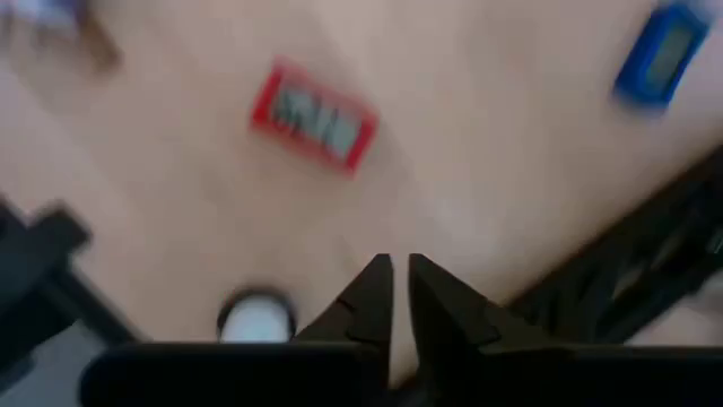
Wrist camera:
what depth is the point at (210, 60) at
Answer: 7.7 inches.
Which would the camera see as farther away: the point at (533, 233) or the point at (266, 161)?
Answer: The point at (533, 233).
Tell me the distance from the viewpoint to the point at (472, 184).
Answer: 9.6 inches.
